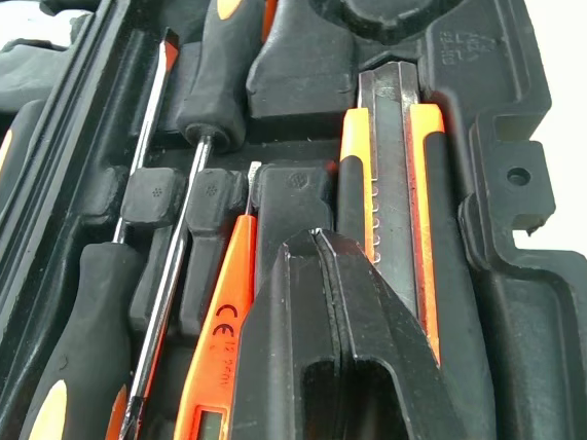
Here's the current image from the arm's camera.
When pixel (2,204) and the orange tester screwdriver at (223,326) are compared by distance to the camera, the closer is the orange tester screwdriver at (223,326).
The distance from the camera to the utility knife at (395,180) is 11.3 centimetres.
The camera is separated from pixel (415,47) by 13.7 centimetres.
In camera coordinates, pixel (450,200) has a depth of 10.8 centimetres.
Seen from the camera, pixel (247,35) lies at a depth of 14.8 centimetres.
